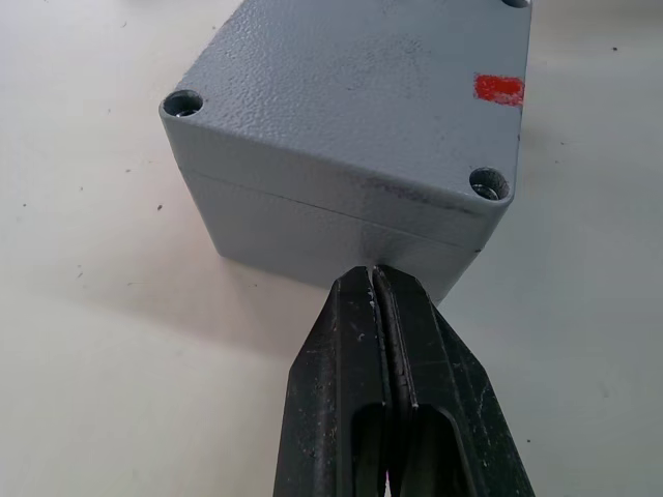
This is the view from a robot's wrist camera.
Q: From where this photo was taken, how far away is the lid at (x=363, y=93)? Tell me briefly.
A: Roughly 82 millimeters from the viewpoint.
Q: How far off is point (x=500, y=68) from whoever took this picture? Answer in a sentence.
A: The camera is 90 millimeters from point (x=500, y=68).
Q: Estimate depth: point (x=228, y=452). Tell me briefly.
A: Looks like 103 millimeters.
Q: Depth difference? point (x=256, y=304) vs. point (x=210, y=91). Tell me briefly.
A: Around 44 millimeters, I think.
